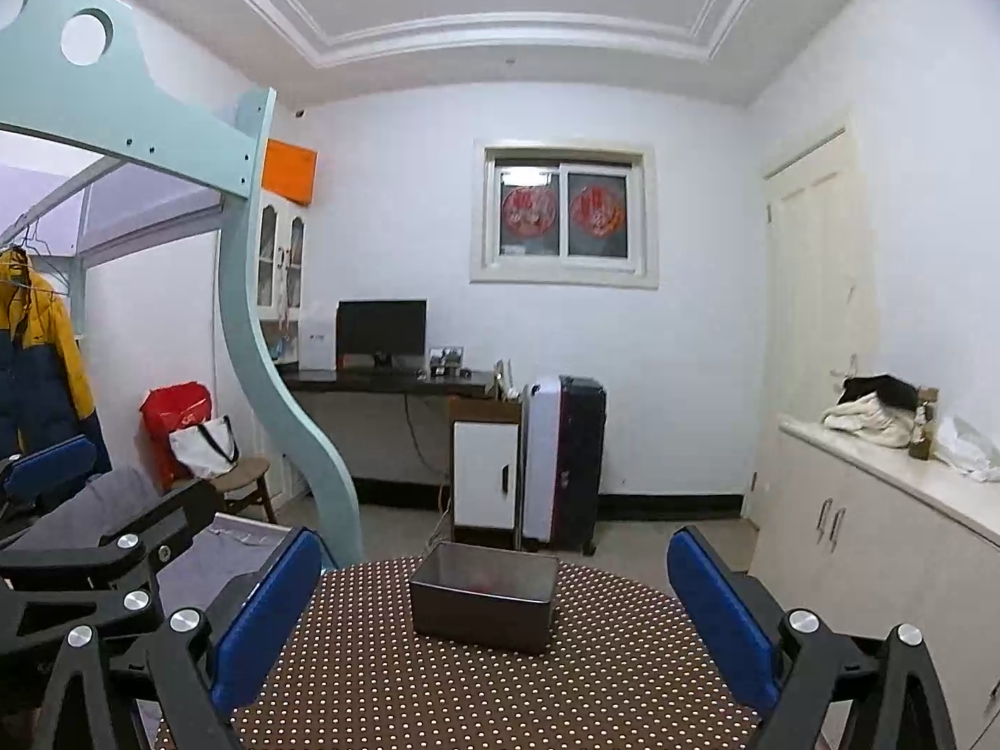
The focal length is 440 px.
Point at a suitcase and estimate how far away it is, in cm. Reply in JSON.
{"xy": [566, 410], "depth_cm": 179.2}
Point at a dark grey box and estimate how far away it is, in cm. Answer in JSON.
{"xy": [476, 595], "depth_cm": 38.5}
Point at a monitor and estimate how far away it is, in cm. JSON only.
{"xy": [389, 330], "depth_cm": 224.5}
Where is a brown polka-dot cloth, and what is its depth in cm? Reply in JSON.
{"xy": [401, 745], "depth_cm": 26.1}
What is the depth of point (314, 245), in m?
2.304
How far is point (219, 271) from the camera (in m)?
0.871
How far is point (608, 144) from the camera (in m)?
2.077
